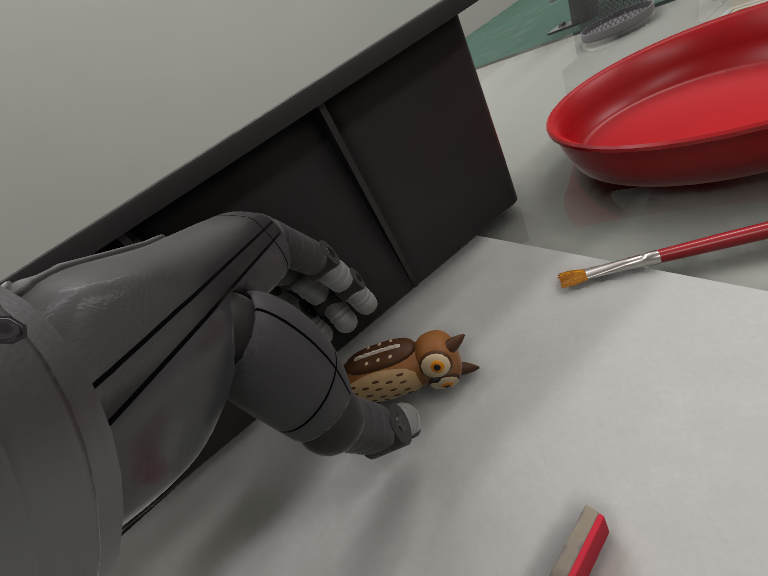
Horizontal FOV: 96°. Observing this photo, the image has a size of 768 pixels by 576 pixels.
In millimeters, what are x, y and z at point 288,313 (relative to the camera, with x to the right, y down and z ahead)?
(-22, 6, 80)

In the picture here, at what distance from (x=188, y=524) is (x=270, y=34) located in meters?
1.157

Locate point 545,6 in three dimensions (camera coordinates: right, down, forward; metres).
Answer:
(0.410, -0.715, 0.883)

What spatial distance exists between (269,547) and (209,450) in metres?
0.075

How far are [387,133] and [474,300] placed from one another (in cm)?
10.5

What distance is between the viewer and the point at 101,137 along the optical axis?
2.732 ft

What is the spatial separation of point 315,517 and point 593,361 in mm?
132

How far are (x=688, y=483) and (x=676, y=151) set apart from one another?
151mm

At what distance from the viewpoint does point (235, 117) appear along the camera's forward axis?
38.11 inches

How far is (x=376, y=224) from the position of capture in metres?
0.204

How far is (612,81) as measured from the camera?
27.5 cm

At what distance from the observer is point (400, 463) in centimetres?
14.7

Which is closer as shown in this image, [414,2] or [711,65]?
[711,65]

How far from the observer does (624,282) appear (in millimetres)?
161

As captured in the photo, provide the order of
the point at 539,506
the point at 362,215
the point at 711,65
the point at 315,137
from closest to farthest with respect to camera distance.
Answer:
the point at 539,506
the point at 315,137
the point at 362,215
the point at 711,65

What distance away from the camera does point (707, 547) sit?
0.294 feet

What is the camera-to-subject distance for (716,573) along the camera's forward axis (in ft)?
0.282

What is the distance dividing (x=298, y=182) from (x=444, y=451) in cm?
14.3

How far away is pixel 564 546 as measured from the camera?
0.307ft

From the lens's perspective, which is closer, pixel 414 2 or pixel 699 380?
pixel 699 380

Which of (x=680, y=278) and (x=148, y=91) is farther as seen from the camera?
(x=148, y=91)

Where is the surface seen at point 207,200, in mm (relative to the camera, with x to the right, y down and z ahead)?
(-82, -41, 161)

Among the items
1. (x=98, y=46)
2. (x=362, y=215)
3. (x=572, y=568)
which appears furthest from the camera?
(x=98, y=46)
